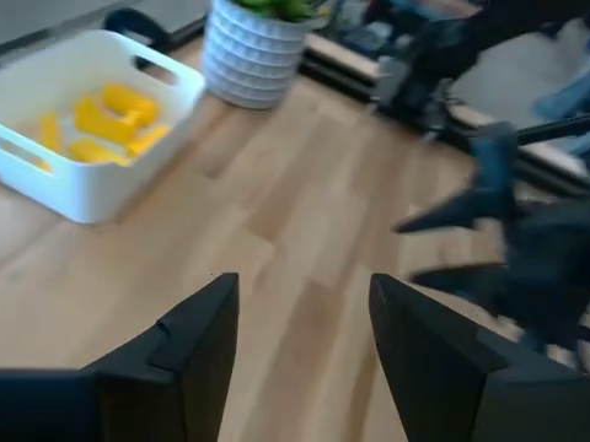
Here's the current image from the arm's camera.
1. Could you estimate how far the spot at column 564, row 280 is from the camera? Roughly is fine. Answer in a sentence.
The camera is separated from the spot at column 564, row 280 by 25 cm.
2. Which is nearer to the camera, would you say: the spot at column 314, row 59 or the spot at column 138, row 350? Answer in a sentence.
When the spot at column 314, row 59 and the spot at column 138, row 350 are compared by distance to the camera, the closer is the spot at column 138, row 350.
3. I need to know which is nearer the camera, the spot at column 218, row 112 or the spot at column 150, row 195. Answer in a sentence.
Of the spot at column 218, row 112 and the spot at column 150, row 195, nearest the camera position is the spot at column 150, row 195.
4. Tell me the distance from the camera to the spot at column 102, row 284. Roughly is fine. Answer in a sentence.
The depth of the spot at column 102, row 284 is 32 cm.
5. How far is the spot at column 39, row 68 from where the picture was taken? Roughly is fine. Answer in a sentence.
Seen from the camera, the spot at column 39, row 68 lies at a depth of 37 cm.
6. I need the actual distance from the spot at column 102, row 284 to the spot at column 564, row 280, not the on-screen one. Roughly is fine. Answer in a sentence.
distance from the spot at column 102, row 284 to the spot at column 564, row 280 is roughly 33 cm
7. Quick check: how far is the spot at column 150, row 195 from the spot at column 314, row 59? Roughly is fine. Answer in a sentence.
The spot at column 314, row 59 lies at a distance from the spot at column 150, row 195 of about 44 cm.
